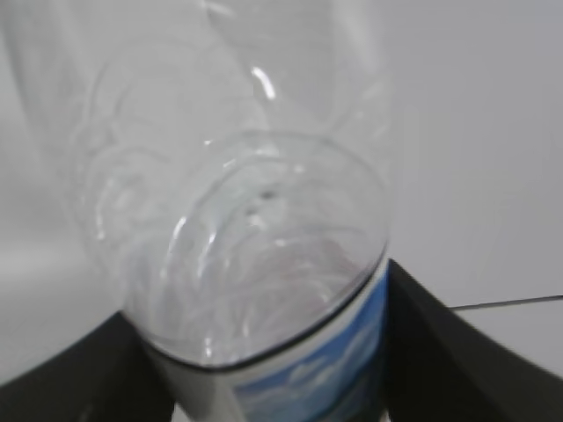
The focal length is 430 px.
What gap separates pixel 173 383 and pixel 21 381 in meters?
0.037

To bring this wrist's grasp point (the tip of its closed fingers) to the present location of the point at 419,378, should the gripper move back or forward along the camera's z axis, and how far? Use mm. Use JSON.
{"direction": "back", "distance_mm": 41}

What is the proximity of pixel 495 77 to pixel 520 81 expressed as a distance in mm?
16

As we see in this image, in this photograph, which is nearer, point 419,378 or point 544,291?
point 419,378

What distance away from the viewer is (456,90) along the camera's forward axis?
32.5 cm

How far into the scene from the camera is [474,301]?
0.320 metres

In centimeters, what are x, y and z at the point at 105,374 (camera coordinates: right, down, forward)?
(-2.8, 2.8, 6.9)

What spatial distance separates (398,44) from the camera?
1.130 feet

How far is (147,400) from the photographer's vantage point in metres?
0.081

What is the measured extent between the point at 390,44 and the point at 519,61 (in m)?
0.094

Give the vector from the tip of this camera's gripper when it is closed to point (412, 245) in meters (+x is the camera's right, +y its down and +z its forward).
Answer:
(0.102, 0.015, 0.220)

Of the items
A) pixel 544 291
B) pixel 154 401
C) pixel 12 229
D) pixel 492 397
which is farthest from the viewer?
pixel 544 291

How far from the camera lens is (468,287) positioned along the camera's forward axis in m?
0.322

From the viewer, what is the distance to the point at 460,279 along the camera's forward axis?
0.324m

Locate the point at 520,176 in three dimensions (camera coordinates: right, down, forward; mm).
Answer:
(167, -13, 306)

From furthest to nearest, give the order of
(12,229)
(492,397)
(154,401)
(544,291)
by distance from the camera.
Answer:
(544,291)
(12,229)
(154,401)
(492,397)

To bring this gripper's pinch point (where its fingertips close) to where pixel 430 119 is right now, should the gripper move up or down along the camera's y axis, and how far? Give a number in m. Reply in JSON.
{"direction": "up", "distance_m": 0.084}

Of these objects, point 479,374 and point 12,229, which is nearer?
point 479,374

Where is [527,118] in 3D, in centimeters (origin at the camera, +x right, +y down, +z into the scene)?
(17.0, -5.4, 30.4)

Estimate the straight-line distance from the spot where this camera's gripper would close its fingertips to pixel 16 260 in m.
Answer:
0.158

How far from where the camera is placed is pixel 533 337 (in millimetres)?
304

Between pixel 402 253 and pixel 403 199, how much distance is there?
43mm

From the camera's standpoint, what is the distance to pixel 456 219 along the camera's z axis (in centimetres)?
32.6

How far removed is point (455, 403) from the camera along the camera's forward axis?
64 millimetres

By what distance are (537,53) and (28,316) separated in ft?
1.145

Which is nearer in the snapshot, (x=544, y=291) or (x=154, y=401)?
(x=154, y=401)

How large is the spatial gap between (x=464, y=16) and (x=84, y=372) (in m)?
0.343
